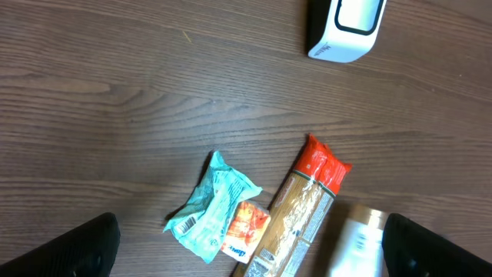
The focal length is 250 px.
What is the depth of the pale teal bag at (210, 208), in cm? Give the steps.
Actual size: about 12.0 cm
Edges: (184, 246), (237, 171)
Size in the image = sqrt((237 - 184)^2 + (246 - 171)^2) = 92 px
Depth = focal length * actual size / size in the image = 250 * 12.0 / 92 = 32.6 cm
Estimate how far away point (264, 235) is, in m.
0.355
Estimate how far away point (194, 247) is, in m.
0.330
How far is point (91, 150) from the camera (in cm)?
31.1
